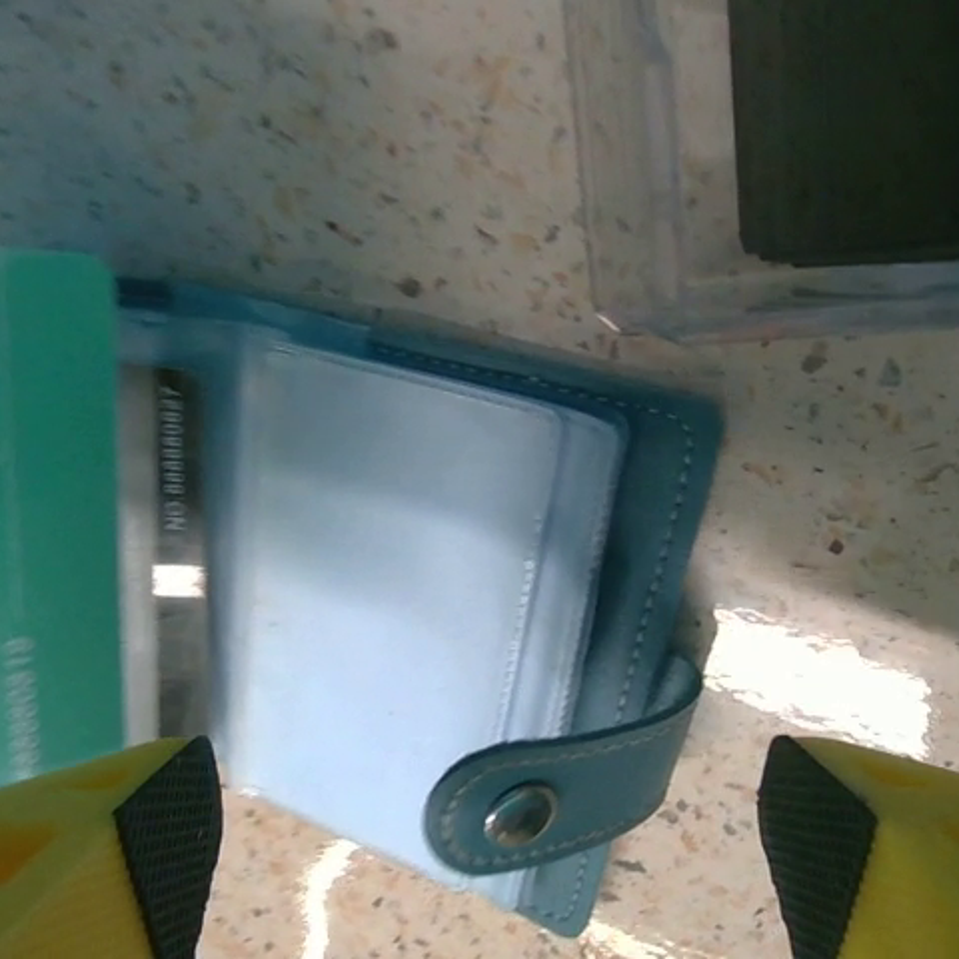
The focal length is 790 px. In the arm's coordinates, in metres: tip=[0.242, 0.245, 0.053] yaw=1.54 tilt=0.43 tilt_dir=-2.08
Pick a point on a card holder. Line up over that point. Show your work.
Card holder: at (508, 818)
Spot straight below the gripper: (498, 765)
Error right in the picture ≈ 0.000 m
Error up in the picture ≈ -0.009 m
Picture right, in the arm's axes = (cos(yaw), sin(yaw)) = (cos(1.54), sin(1.54)) = (0.031, 1.000)
Picture up, in the arm's axes = (-sin(yaw), cos(yaw)) = (-1.000, 0.031)
Move = error right · picture right + error up · picture up = 0.000 · (0.031, 1.000) + (-0.009) · (-1.000, 0.031) = (0.009, 0.000) m
Goal = tip + move = (0.242, 0.245) + (0.009, 0.000) = (0.251, 0.245) m
Length of the move = √(0.009² + 0.000²) = 0.009 m
Lined up before moving (within 0.02 m)? 0.009 < 0.02, so yes
